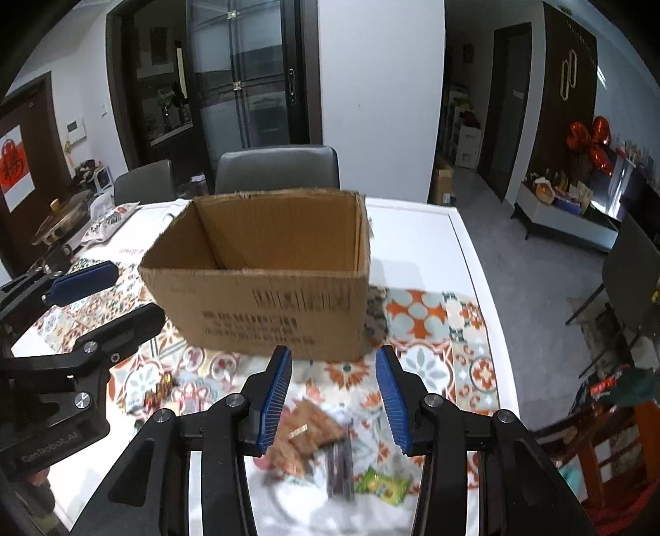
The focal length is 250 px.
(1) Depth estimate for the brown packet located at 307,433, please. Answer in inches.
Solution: 8.3
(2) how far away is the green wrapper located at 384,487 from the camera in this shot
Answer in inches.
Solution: 7.4
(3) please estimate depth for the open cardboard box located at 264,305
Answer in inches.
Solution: 8.8
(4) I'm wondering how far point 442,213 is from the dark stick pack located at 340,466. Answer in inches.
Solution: 22.1
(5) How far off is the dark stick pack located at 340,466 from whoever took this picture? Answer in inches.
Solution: 8.1
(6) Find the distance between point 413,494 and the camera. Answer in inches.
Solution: 7.3
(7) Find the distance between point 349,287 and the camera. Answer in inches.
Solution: 7.8
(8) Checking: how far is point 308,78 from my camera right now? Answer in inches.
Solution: 37.7
